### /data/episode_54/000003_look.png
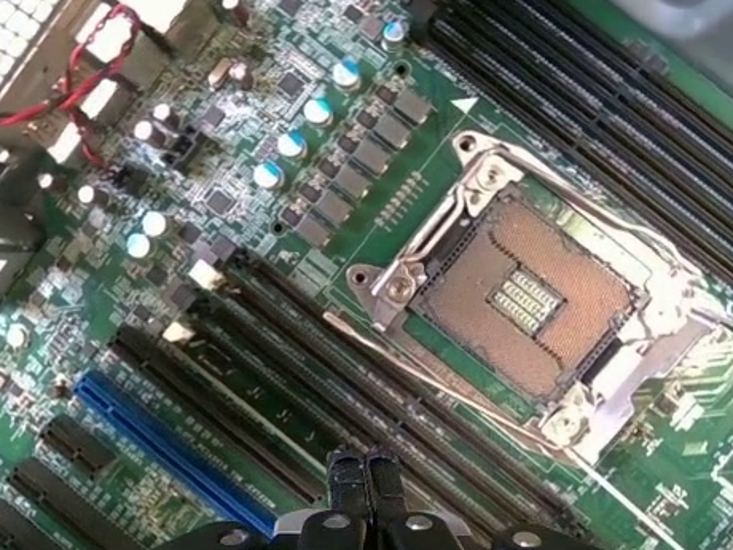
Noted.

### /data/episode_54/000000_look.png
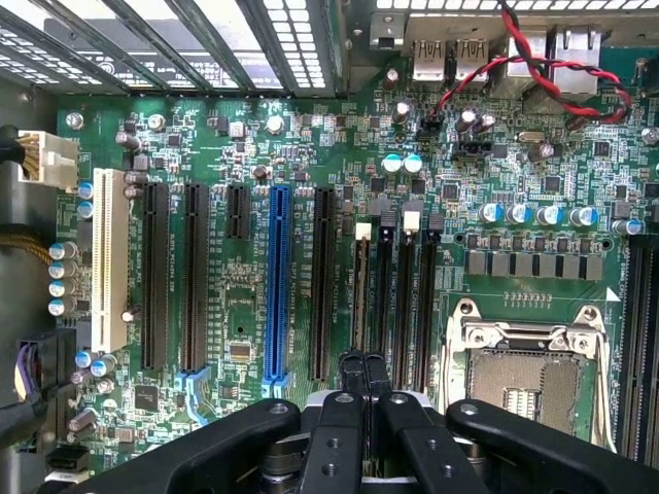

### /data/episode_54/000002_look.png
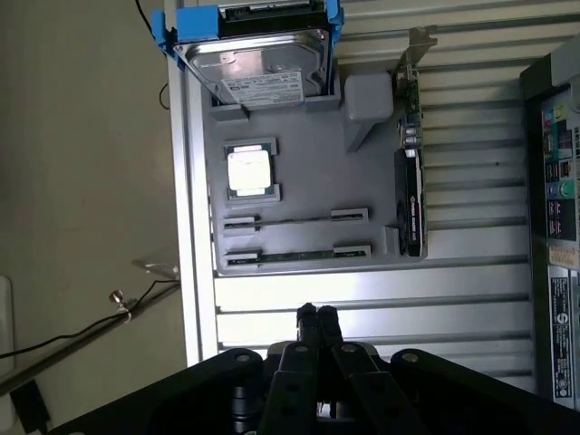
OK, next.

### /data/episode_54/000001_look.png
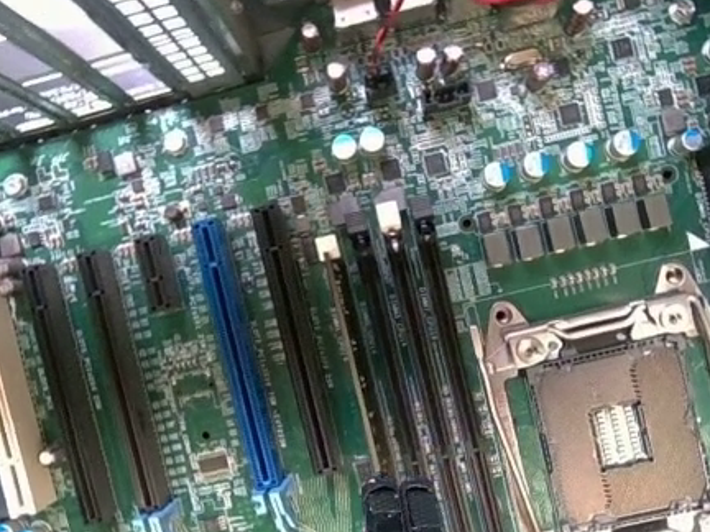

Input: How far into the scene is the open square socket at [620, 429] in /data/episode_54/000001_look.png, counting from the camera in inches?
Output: roughly 8 inches
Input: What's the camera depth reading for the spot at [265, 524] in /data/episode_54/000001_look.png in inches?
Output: roughly 8 inches
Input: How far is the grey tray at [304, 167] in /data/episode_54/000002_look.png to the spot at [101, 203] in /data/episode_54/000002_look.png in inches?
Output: roughly 45 inches
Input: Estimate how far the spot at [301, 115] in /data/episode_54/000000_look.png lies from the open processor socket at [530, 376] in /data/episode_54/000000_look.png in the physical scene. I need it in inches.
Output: roughly 6 inches
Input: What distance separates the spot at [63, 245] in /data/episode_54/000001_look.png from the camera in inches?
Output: roughly 9 inches
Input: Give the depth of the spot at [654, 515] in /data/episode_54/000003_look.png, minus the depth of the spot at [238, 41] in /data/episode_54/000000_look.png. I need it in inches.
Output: 3 inches
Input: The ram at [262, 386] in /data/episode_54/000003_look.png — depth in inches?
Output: roughly 8 inches
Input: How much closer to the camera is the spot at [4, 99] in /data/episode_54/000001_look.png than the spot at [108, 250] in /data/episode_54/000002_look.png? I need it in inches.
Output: 43 inches
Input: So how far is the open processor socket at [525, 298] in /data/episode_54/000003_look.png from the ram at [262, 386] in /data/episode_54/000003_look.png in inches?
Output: roughly 4 inches
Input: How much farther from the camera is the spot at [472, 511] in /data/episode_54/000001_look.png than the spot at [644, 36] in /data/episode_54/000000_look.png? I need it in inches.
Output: 2 inches
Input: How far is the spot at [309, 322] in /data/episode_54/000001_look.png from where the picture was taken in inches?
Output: roughly 8 inches
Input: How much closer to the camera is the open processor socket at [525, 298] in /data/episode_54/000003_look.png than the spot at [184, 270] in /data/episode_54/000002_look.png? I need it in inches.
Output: 7 inches
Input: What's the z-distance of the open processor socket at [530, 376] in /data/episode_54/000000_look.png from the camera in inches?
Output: roughly 7 inches
